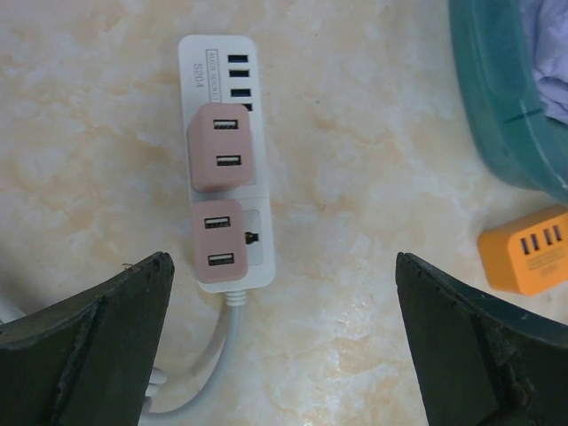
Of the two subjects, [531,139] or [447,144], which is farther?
[447,144]

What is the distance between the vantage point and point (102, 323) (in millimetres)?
93

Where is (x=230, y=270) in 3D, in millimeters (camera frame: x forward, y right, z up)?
(187, -26, -28)

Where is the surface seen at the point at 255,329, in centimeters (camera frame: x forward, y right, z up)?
(26.5, -2.0, -8.1)

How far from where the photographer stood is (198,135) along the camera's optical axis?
0.632 feet

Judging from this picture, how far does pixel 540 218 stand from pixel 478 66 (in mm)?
134

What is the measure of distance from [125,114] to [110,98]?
1.4 centimetres

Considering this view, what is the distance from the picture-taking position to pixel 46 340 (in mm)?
71

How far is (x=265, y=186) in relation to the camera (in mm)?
240

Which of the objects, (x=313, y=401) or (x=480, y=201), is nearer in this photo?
(x=313, y=401)

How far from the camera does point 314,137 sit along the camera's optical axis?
281mm

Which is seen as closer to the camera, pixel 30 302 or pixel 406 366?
pixel 30 302

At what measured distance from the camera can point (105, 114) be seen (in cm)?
25.1

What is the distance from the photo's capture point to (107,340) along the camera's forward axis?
9.6cm

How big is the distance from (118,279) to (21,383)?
0.051 m

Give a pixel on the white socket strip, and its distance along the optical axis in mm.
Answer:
[213,62], 236 mm

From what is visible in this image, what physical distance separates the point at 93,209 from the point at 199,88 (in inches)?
4.08

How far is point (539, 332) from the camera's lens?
0.246 feet
